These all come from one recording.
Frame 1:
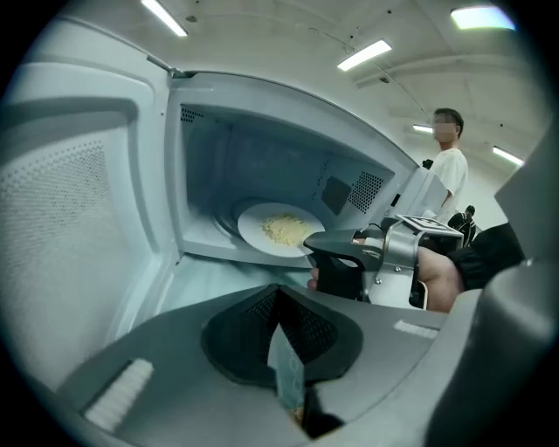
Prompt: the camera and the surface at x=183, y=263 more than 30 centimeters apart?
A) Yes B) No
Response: B) No

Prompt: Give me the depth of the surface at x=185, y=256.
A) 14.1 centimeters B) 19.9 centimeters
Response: B) 19.9 centimeters

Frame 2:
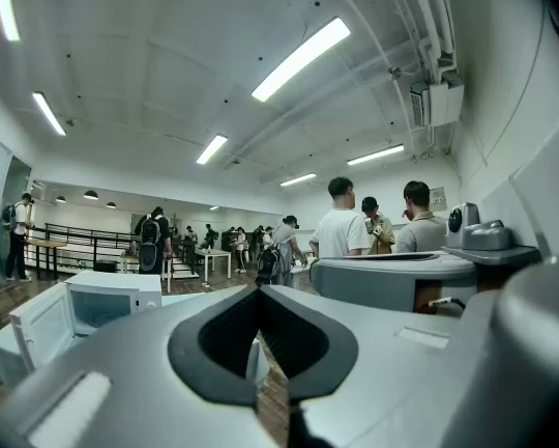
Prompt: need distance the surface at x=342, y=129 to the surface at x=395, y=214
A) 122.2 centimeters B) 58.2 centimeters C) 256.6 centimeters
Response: C) 256.6 centimeters

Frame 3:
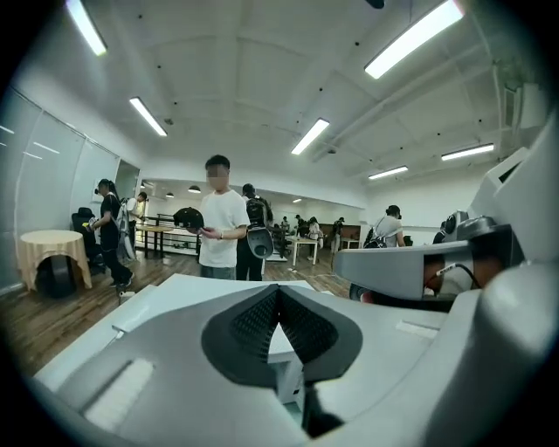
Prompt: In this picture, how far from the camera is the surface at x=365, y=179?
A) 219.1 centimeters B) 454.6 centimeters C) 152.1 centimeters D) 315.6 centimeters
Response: B) 454.6 centimeters

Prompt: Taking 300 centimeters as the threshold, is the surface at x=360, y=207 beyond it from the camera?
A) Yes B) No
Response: A) Yes

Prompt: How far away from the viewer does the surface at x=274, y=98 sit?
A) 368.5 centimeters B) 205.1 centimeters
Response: B) 205.1 centimeters

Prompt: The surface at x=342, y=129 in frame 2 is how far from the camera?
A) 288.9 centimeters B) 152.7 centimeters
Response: A) 288.9 centimeters

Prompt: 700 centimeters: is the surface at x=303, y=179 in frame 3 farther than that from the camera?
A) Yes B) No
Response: B) No

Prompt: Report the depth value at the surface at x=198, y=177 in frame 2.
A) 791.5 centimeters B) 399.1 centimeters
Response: B) 399.1 centimeters

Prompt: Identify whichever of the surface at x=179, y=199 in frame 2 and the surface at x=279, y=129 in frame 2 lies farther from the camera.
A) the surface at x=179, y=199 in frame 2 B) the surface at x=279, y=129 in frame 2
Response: A) the surface at x=179, y=199 in frame 2

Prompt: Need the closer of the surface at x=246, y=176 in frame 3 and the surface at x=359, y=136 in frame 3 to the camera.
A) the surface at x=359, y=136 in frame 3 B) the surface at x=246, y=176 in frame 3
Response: A) the surface at x=359, y=136 in frame 3

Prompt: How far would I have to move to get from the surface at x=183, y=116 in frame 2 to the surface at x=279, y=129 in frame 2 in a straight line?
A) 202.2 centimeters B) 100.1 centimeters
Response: A) 202.2 centimeters

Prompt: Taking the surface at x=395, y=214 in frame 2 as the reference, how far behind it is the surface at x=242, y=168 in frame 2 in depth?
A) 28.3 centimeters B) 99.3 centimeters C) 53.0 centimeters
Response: B) 99.3 centimeters

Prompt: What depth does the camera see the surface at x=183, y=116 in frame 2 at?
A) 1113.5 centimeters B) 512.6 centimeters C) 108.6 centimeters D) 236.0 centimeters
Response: D) 236.0 centimeters

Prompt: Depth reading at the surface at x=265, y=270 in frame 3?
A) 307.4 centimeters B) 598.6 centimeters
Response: A) 307.4 centimeters

